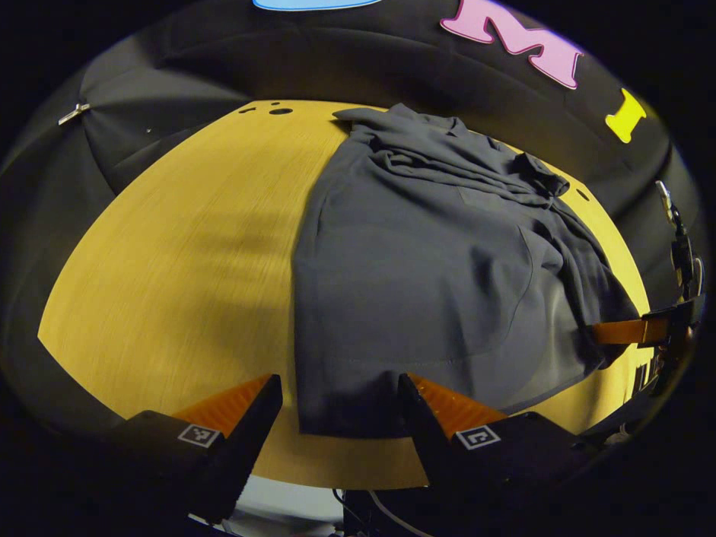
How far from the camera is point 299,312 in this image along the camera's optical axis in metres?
0.169

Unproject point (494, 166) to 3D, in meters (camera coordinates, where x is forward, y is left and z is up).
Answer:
(0.318, -0.223, 0.187)

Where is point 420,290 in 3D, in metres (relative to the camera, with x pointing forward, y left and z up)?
(0.188, -0.050, -0.019)

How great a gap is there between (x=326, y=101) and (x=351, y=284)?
595mm

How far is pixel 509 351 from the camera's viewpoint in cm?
16.0

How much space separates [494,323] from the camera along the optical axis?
0.565 feet

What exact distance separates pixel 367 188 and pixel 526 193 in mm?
258

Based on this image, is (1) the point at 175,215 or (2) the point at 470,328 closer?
(2) the point at 470,328

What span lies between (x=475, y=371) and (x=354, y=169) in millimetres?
279

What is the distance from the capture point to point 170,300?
16.1cm

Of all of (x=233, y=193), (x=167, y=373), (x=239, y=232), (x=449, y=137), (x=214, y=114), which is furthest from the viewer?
(x=214, y=114)

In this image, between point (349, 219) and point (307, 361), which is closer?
point (307, 361)

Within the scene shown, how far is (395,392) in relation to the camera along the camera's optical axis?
0.466 feet

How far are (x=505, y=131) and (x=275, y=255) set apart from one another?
66.8 centimetres

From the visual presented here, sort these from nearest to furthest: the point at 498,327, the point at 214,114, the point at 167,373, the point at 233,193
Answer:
the point at 167,373 → the point at 498,327 → the point at 233,193 → the point at 214,114

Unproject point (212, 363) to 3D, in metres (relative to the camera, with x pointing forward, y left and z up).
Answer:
(0.140, 0.103, -0.077)

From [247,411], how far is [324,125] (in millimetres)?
476

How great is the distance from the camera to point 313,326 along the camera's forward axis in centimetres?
16.3

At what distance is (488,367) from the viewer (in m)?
0.153

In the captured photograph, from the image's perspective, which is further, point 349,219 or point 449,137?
point 449,137

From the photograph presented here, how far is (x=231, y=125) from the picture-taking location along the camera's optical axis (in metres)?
0.372

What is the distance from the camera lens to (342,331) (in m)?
0.164

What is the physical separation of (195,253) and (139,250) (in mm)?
83
